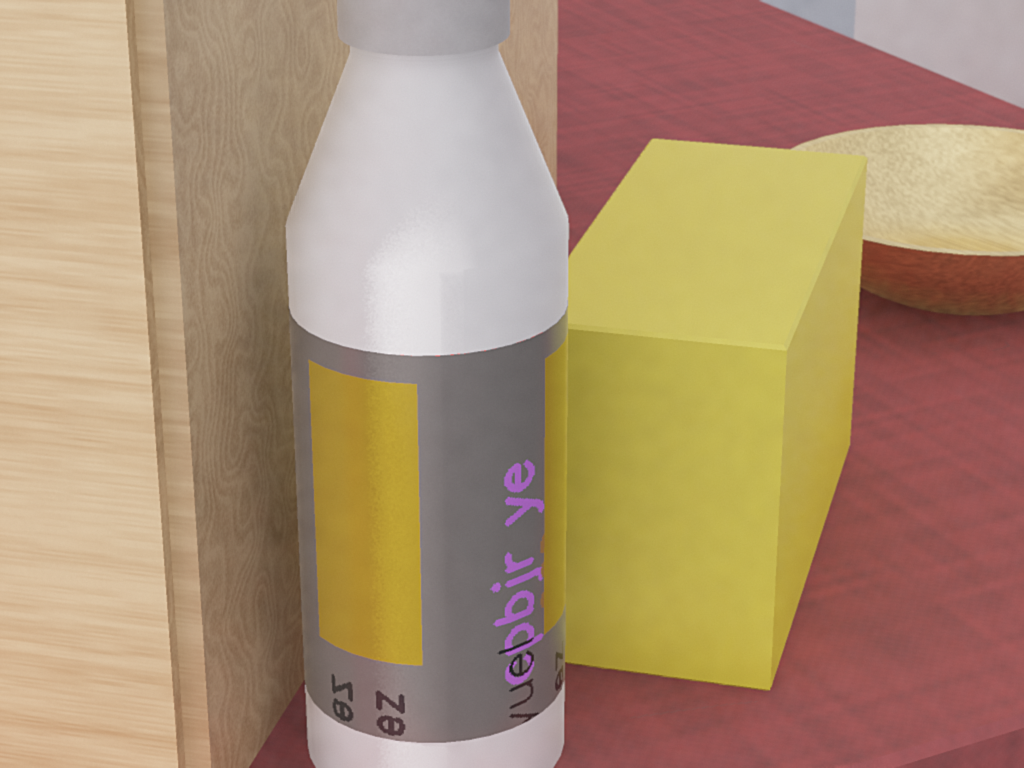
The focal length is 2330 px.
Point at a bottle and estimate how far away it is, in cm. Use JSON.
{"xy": [430, 403], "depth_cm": 40.7}
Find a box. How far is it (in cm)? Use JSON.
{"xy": [707, 404], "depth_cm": 45.8}
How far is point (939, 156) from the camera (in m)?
0.732
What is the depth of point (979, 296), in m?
0.645
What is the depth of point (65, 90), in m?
0.381
